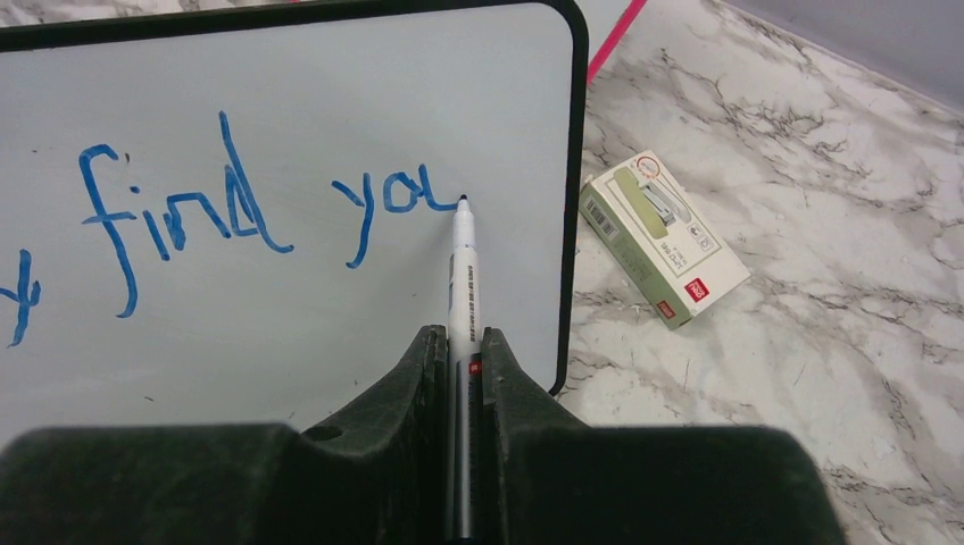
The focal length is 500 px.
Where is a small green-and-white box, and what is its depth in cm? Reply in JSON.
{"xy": [681, 263], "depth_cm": 31.4}
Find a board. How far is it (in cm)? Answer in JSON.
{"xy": [246, 148], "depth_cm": 16.6}
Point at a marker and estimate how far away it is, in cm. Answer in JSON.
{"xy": [466, 357], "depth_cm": 13.7}
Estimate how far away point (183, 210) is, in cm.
17.4
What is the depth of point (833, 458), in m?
0.321
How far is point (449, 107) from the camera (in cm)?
17.2
